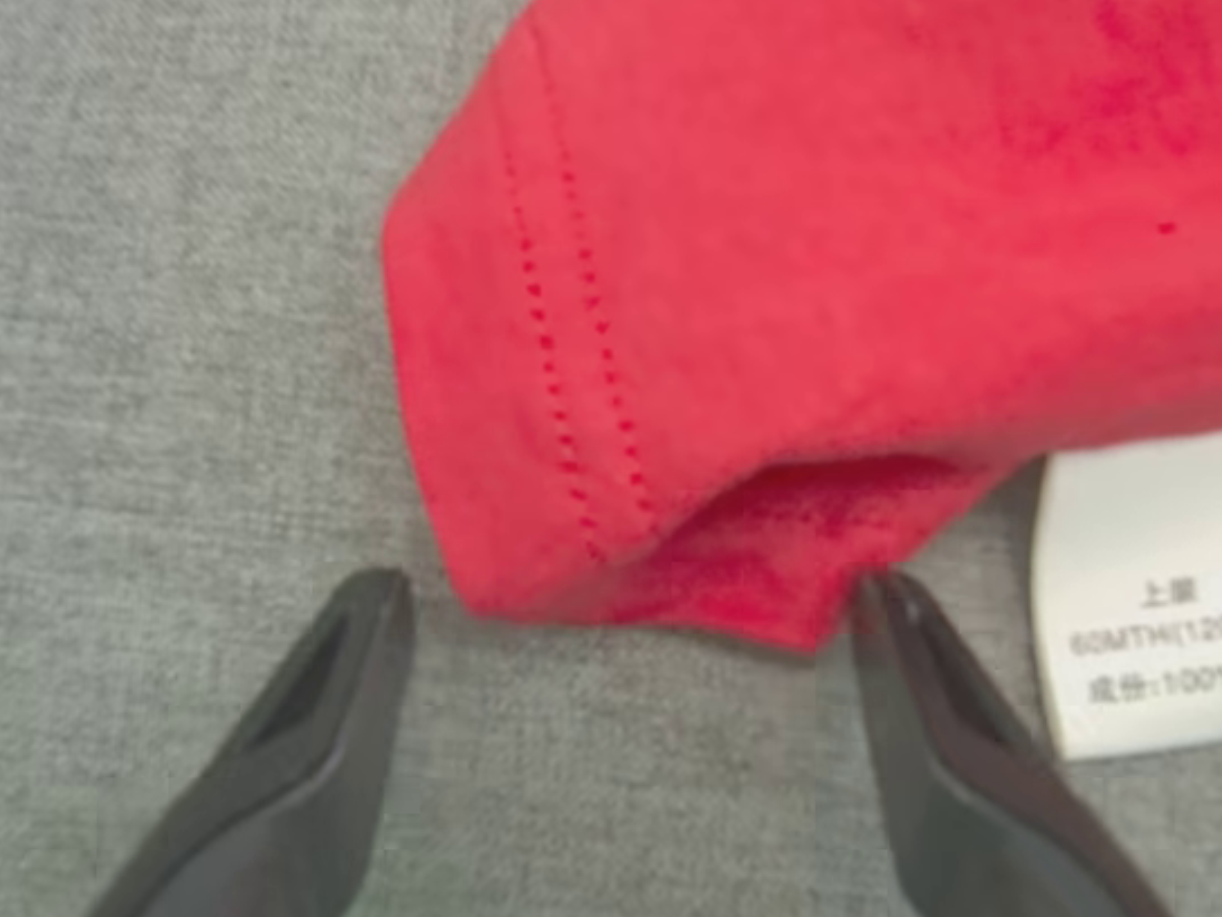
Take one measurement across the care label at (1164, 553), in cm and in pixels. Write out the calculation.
Actual size ≈ 3.0 cm
Opposite edges: (1158, 442), (1177, 747)
Apparent size = sqrt((1177 - 1158)^2 + (747 - 442)^2) = 306 px
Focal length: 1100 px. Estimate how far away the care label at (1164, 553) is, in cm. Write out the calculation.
Distance from the camera = focal length * actual size / apparent size = 1100 * 3.0 / 306 = 10.8 cm
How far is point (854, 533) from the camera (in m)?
0.10
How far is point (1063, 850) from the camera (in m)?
0.07
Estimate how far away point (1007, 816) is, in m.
0.08
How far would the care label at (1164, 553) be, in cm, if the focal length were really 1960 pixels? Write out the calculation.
Distance from the camera = focal length * actual size / apparent size = 1960 * 3.0 / 306 = 19.2 cm
